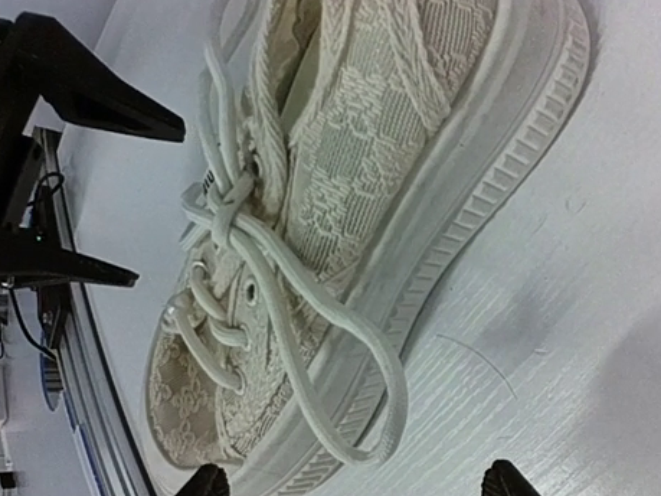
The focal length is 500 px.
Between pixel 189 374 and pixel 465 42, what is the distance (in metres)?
0.163

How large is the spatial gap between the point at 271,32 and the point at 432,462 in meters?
0.145

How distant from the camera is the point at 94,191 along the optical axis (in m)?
0.425

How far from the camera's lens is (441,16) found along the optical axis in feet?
0.327

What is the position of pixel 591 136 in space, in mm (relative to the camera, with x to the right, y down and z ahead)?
(76, -33, 129)

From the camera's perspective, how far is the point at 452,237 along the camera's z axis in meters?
0.146

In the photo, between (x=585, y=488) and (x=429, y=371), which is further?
(x=429, y=371)

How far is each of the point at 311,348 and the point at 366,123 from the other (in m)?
0.063

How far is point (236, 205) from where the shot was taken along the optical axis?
138 mm

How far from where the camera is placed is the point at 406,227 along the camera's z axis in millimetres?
127

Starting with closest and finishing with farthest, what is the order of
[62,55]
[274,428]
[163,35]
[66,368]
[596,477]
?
[596,477], [274,428], [62,55], [163,35], [66,368]

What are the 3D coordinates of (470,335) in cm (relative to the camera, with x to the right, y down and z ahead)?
(4.4, 2.8, 15.2)

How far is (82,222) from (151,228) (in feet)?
0.560

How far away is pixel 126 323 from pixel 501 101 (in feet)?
1.017

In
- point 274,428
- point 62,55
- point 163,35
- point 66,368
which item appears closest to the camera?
point 274,428

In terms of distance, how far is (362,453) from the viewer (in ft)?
0.428

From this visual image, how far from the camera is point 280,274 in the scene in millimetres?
133

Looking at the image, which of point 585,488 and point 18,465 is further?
point 18,465

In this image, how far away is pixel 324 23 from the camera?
105 mm

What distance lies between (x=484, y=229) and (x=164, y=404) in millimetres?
142

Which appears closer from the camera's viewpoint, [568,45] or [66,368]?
[568,45]

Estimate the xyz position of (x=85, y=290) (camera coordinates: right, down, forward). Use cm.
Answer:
(-22.3, 4.0, 41.5)

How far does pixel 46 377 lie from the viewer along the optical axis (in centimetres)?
46.1
